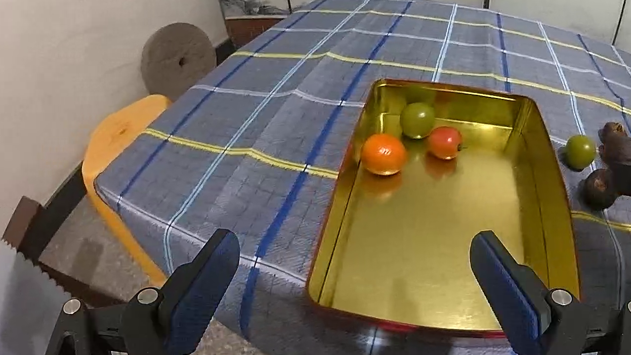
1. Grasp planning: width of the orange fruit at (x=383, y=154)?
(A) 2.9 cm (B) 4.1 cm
(B)
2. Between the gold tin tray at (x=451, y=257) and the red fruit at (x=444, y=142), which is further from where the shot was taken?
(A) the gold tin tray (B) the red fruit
(B)
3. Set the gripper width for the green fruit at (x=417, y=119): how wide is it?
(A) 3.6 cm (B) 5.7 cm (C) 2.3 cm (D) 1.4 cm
(A)
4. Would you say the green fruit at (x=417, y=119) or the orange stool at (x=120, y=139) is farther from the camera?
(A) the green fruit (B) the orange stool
(B)
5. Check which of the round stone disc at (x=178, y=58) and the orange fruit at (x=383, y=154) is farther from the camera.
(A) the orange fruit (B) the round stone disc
(B)
